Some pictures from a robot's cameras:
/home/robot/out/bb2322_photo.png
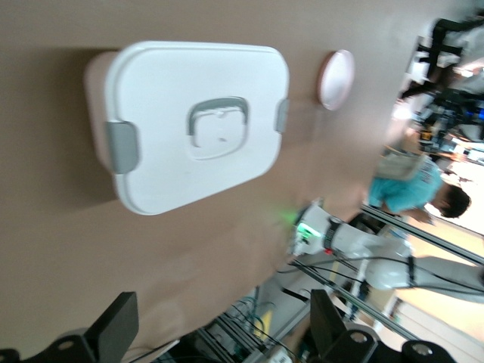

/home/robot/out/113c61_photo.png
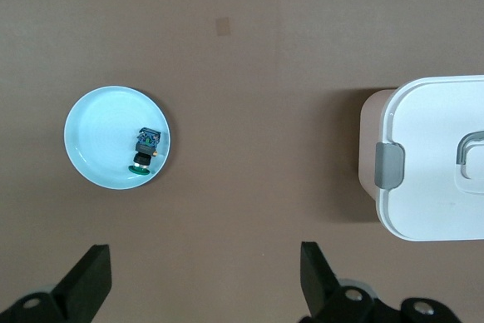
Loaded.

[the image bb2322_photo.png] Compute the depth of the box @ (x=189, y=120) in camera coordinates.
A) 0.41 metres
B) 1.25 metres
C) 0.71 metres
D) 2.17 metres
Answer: A
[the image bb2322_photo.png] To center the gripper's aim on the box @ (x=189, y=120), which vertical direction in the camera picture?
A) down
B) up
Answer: B
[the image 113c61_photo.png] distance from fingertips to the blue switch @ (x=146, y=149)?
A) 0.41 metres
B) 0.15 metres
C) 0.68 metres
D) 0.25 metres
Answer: A
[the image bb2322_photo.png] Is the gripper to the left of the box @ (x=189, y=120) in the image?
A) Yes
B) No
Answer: B
